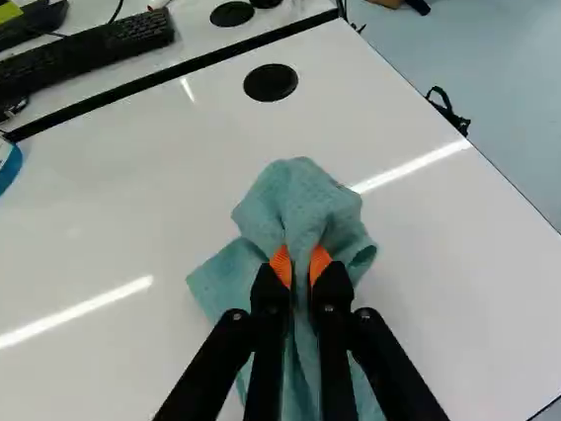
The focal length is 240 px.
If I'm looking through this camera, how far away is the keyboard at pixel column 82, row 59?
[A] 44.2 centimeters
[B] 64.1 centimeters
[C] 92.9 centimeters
[A]
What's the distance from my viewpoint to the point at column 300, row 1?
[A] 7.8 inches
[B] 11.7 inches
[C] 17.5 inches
[C]
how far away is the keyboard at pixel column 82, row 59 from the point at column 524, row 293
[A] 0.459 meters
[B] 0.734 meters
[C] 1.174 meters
[B]
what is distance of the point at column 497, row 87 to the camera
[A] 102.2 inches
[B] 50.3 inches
[B]
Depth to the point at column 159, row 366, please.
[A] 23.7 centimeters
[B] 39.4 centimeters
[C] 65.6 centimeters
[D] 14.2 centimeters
[A]
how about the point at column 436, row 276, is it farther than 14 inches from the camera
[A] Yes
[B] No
[B]
